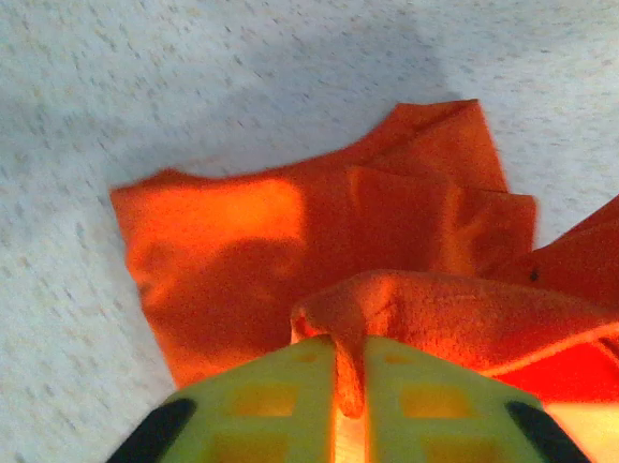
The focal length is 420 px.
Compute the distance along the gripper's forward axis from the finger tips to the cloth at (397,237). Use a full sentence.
Depth-wise, along the approach, the cloth at (397,237) lies in front of the fingers by 0.138 m.

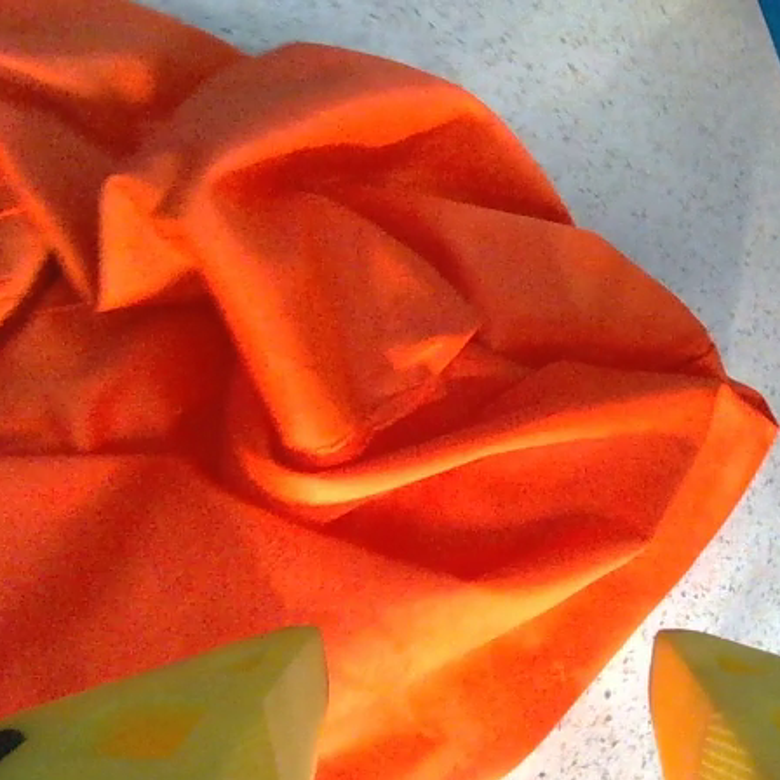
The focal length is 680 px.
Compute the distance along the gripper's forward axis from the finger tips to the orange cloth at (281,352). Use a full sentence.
Depth-wise, along the approach, the orange cloth at (281,352) lies in front of the fingers by 0.085 m.

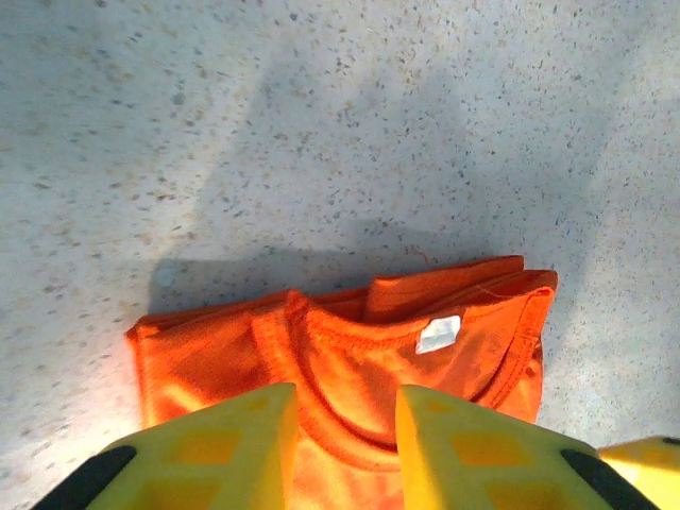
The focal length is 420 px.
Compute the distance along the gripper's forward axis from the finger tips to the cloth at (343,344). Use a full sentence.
Depth-wise, along the approach, the cloth at (343,344) lies in front of the fingers by 0.071 m.

